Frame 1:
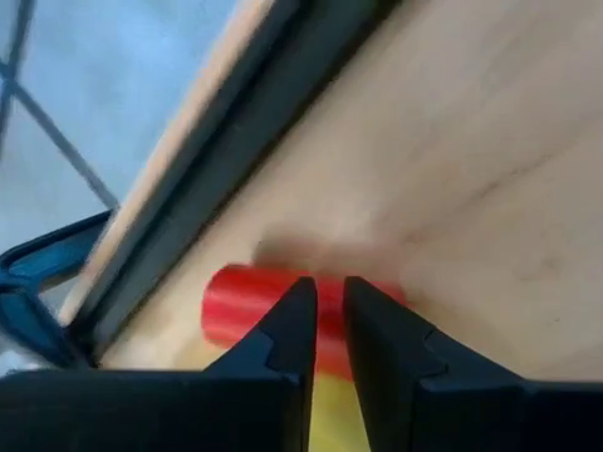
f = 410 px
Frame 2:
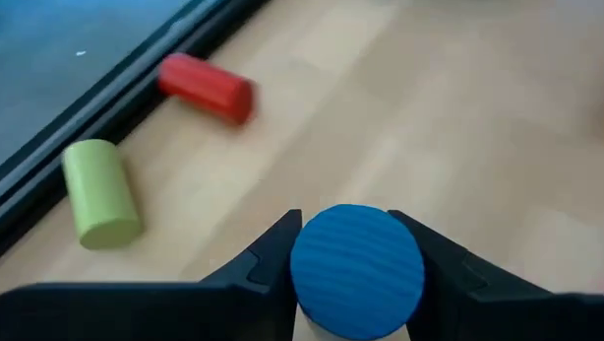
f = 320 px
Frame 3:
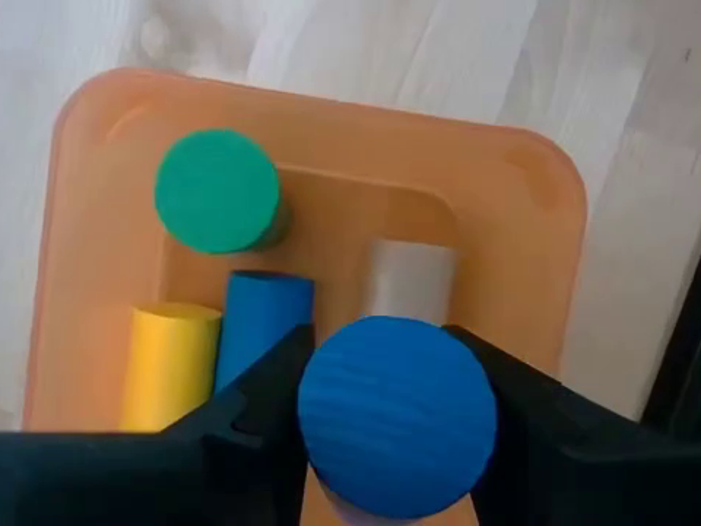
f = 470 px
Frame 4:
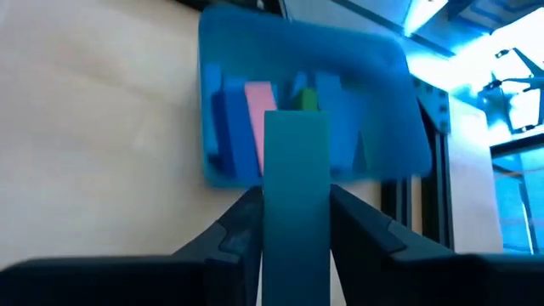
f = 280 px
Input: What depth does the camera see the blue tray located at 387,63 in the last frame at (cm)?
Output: 26.7 centimeters
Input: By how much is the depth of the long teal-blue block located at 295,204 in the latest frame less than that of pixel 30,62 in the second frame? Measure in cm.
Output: 134.8 centimeters
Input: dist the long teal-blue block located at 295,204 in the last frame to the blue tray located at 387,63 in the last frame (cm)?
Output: 22.7 centimeters
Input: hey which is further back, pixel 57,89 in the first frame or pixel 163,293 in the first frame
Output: pixel 57,89 in the first frame
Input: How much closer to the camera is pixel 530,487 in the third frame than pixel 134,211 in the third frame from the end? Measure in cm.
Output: 11.3 centimeters
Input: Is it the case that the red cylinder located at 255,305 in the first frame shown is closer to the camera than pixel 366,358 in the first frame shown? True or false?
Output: false
